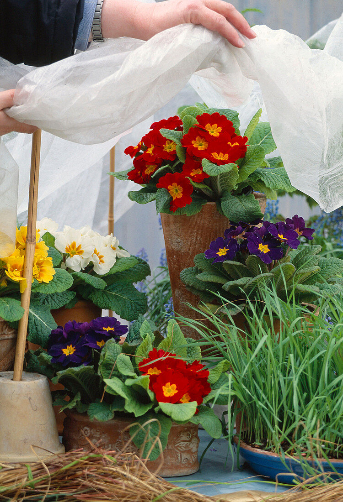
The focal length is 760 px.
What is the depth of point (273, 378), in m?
0.78
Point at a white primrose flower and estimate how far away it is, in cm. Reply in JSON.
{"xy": [75, 248], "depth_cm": 98.7}
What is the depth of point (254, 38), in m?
0.83
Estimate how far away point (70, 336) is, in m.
0.86
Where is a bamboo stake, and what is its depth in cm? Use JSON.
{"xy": [29, 253], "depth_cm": 82.8}
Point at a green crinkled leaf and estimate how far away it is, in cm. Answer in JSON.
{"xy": [120, 300], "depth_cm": 98.2}
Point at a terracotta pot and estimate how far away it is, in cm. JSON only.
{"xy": [189, 246], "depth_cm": 98.8}
